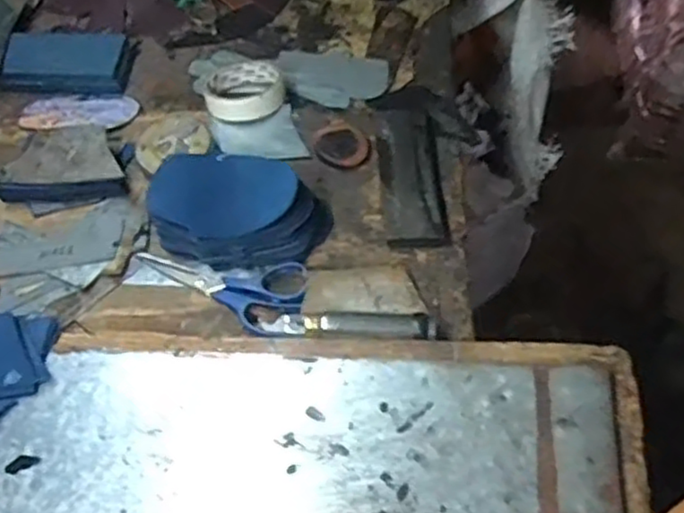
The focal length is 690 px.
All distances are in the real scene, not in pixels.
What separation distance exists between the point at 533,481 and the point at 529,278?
1.085 metres

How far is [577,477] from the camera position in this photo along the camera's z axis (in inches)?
19.38

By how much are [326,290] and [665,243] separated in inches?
49.67

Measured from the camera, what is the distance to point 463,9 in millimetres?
978

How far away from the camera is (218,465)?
0.524 metres

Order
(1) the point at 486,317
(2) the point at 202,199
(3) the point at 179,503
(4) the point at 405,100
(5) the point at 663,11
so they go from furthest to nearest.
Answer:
(5) the point at 663,11
(1) the point at 486,317
(4) the point at 405,100
(2) the point at 202,199
(3) the point at 179,503

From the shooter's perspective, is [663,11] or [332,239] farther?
[663,11]

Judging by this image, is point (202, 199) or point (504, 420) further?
point (202, 199)

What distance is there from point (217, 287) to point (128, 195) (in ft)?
0.478

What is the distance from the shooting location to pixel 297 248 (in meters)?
0.620

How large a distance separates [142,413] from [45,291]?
172 mm

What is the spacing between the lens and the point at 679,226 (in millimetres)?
1616

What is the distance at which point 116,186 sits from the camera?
0.656 meters

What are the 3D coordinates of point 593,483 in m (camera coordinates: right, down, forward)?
(0.174, 0.157, 0.491)

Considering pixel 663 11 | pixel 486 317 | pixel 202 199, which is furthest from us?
pixel 663 11

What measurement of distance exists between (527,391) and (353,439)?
133 mm

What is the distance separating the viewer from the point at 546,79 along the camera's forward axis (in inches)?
38.92

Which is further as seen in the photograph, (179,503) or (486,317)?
(486,317)

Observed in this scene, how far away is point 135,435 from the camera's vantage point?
539 millimetres

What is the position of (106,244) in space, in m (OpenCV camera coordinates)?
(-0.223, -0.011, 0.646)

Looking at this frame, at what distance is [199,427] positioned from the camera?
1.764 ft

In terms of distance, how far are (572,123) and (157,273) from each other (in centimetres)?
130.7

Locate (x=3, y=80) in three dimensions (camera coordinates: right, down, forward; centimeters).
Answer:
(-38.2, -19.9, 76.3)
